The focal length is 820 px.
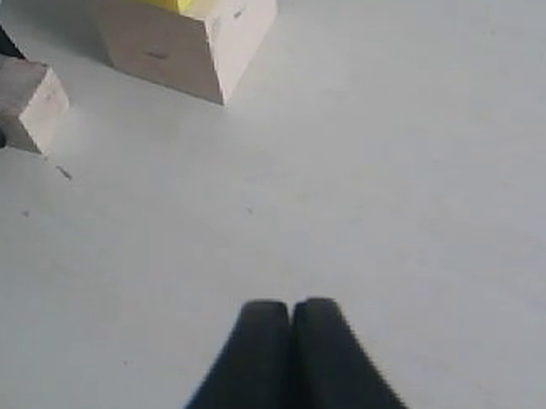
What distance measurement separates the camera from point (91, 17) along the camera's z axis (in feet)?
1.822

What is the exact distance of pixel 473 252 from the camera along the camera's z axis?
44.6 cm

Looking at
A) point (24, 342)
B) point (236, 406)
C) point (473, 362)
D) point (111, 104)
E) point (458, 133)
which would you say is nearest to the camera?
point (236, 406)

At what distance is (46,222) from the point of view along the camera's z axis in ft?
1.583

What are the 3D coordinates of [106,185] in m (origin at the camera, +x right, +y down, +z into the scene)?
(-0.099, -0.012, 0.491)

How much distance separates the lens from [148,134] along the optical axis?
1.654ft

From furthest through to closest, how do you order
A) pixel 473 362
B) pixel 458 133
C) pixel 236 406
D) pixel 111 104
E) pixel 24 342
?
pixel 111 104, pixel 458 133, pixel 24 342, pixel 473 362, pixel 236 406

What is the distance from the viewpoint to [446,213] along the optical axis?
45.9 cm

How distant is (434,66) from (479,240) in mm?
120

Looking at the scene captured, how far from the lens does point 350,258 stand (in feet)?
1.483

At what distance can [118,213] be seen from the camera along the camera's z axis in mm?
481

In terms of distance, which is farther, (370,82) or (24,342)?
(370,82)

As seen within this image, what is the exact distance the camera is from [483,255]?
445 millimetres

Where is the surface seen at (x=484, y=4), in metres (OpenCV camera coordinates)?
(0.137, -0.130, 0.526)

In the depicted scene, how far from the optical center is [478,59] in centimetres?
50.6

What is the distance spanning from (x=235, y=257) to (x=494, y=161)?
15.7 centimetres

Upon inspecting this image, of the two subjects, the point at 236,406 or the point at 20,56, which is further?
the point at 20,56

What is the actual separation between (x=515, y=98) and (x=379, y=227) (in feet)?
0.389

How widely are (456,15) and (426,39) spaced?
0.028 meters

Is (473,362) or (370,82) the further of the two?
(370,82)

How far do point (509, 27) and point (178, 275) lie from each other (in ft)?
0.847

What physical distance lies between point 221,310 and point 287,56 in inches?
6.83

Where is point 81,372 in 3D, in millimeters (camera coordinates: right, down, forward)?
(-99, 86, 438)
